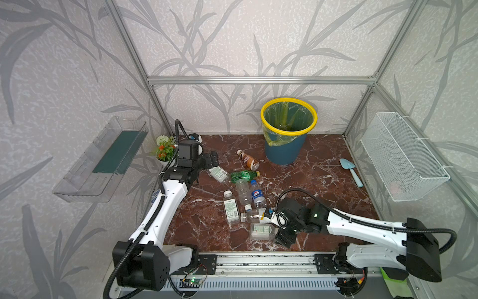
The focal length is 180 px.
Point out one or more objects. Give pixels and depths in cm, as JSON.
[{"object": "clear Pepsi bottle blue cap", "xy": [257, 194], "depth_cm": 89.5}, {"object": "brown Nescafe coffee bottle", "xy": [248, 162], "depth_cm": 102.8}, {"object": "clear unlabelled plastic bottle", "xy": [243, 186], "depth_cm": 92.8}, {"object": "crushed green plastic bottle", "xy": [243, 174], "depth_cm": 99.6}, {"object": "aluminium base rail", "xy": [323, 261], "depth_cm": 75.4}]
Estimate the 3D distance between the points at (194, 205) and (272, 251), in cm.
42.9
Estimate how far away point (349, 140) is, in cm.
126.6
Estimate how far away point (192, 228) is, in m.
0.850
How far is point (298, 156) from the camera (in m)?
1.121
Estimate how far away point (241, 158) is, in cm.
107.8
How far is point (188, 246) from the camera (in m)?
0.661
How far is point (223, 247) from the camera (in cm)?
79.8
